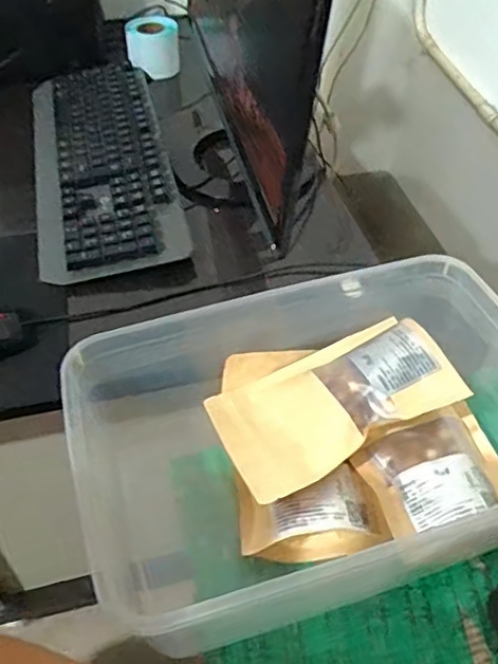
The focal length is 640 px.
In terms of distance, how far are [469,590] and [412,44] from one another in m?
1.144

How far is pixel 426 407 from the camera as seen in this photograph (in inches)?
20.50

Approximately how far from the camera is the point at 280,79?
903 mm

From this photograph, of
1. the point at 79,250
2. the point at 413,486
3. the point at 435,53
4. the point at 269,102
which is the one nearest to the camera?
the point at 413,486

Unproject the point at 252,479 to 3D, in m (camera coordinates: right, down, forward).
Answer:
(0.003, 0.119, 0.519)

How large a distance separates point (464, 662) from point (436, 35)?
1.139 metres

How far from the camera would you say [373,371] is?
53.8 centimetres

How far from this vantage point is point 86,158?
0.802 m

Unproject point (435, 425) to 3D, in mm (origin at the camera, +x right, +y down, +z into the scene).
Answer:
(159, 80, 544)

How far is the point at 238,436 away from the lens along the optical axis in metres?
0.564

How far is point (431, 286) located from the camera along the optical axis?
1.945ft

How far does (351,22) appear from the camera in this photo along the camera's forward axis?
1151mm

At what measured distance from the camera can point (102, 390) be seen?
1.899ft

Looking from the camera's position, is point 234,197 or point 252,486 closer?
point 252,486

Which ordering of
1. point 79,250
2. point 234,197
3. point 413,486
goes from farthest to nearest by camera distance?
1. point 234,197
2. point 79,250
3. point 413,486

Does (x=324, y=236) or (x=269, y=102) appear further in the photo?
(x=324, y=236)

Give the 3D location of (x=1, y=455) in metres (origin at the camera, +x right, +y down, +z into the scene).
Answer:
(-0.306, 0.152, 0.796)

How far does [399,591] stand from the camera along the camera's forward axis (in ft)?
1.622

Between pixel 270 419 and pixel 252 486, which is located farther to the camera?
pixel 270 419

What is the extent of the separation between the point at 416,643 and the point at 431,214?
0.953 meters

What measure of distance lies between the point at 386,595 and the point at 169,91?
33.37 inches

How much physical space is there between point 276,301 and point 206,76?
0.592 m

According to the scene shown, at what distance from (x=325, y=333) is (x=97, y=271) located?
0.246 meters
